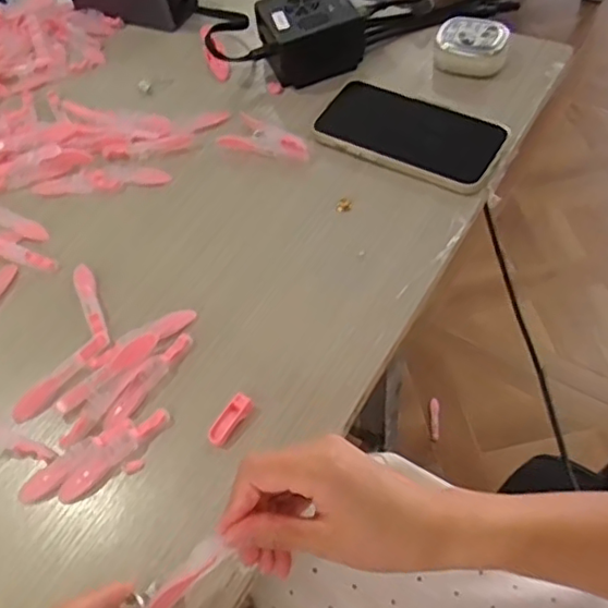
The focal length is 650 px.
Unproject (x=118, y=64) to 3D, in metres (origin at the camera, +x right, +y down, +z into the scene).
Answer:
(-0.176, -0.226, 0.614)

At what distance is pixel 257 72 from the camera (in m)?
0.58

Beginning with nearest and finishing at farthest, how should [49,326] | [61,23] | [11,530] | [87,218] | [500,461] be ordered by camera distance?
[11,530]
[49,326]
[87,218]
[61,23]
[500,461]

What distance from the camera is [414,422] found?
3.849ft

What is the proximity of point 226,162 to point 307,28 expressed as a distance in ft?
0.41

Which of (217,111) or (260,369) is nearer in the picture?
(260,369)

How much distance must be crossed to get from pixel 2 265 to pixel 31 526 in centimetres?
20.2

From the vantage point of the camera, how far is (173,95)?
594 millimetres

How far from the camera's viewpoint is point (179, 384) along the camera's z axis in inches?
16.62

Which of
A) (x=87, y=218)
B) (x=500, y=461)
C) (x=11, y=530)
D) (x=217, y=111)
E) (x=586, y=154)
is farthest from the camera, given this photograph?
(x=586, y=154)

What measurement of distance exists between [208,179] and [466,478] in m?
0.81

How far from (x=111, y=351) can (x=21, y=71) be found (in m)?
0.34

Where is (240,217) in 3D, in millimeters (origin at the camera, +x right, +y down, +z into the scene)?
(-49, -67, 502)

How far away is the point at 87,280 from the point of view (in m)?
0.47

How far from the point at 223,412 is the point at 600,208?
1237 millimetres

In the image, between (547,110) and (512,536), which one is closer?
(512,536)

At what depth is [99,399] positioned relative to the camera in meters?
0.41

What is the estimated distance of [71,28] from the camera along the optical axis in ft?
2.11

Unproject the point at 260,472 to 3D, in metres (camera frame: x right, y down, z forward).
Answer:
(-0.021, 0.082, 0.318)

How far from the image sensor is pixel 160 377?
1.391 ft

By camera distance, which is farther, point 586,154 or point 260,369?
point 586,154

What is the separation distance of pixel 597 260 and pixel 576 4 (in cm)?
97.3

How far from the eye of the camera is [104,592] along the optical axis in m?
0.32
